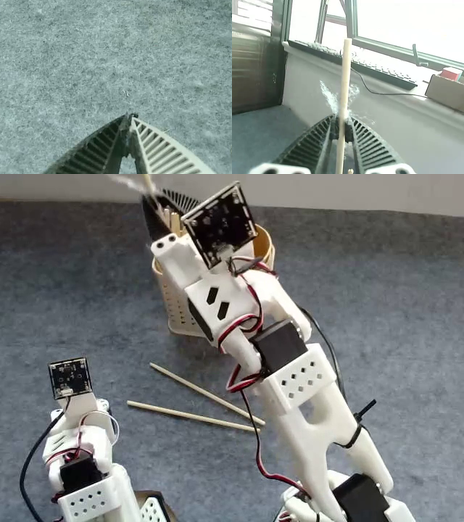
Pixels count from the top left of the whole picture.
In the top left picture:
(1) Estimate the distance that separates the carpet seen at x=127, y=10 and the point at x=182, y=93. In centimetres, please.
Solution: 7.5 cm
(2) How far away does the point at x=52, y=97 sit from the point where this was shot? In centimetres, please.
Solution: 18.0 cm
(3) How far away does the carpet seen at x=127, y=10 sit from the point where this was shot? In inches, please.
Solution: 7.5 in
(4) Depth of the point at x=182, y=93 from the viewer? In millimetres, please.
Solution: 160 mm
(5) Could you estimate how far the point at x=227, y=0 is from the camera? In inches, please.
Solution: 6.8 in
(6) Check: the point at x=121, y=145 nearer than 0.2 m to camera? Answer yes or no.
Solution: yes
